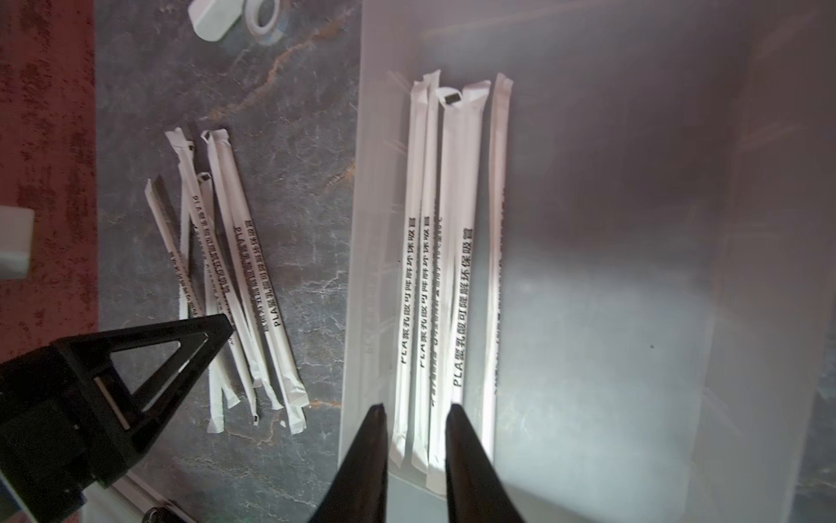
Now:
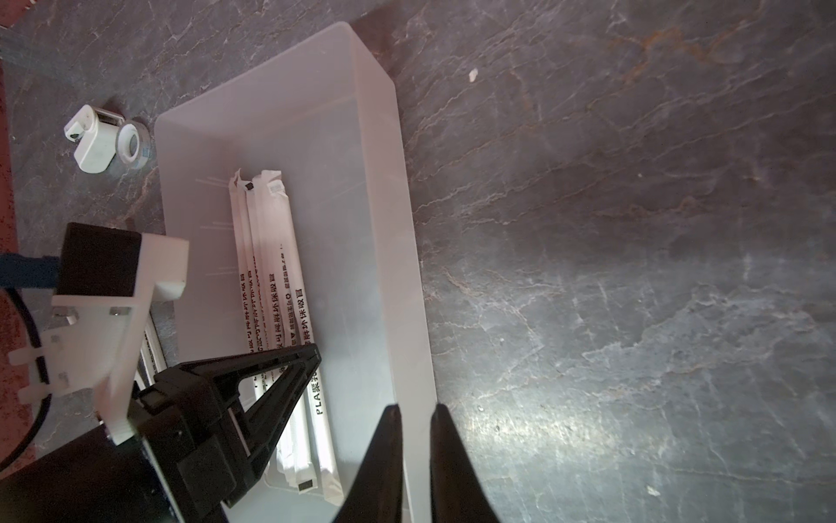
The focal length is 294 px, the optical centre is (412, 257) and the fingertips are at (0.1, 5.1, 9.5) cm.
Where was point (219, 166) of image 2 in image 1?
[408, 61]
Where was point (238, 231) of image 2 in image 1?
[416, 158]
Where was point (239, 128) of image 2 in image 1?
[445, 11]
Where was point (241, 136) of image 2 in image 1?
[439, 23]
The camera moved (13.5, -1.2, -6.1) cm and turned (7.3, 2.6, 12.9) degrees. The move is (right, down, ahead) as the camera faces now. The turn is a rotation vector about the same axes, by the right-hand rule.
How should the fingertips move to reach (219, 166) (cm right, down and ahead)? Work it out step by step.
In image 1: (408, 61)
Lens distortion: small
With the camera's turn undone = (408, 61) rotated by (-7.3, -2.6, -12.9) degrees = (359, 117)
Shift in x = 359 - 219 = 140 px
Pixels from centre = 359 - 412 = -53 px
Depth = (focal length * move right - pixels from centre * move ahead) / shift = (294 * 13.5 - (-53) * (-6.1)) / 140 = (3969 - 323.3) / 140 = 3645.7 / 140 = 26.0 cm
Right of the camera ~ -17.1 cm
Down from the camera ~ -7.5 cm
Offset = (right, down, depth) - fingertips = (-17.1, -7.5, 26.0) - (0.1, 5.1, 9.5) = (-17.2, -12.6, 16.5) cm
Is that point where the fingertips would close? no
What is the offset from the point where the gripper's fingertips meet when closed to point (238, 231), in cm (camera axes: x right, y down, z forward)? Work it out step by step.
In image 1: (416, 158)
Lens distortion: small
With the camera's turn undone = (416, 158) rotated by (-7.3, -2.6, -12.9) degrees = (385, 201)
Shift in x = 385 - 238 = 147 px
Pixels from centre = 385 - 412 = -27 px
Depth = (focal length * move right - pixels from centre * move ahead) / shift = (294 * 13.5 - (-27) * (-6.1)) / 147 = (3969 - 164.7) / 147 = 3804.3 / 147 = 25.9 cm
Right of the camera ~ -15.4 cm
Down from the camera ~ -2.1 cm
Offset = (right, down, depth) - fingertips = (-15.4, -2.1, 25.9) - (0.1, 5.1, 9.5) = (-15.5, -7.2, 16.4) cm
Is that point where the fingertips would close? no
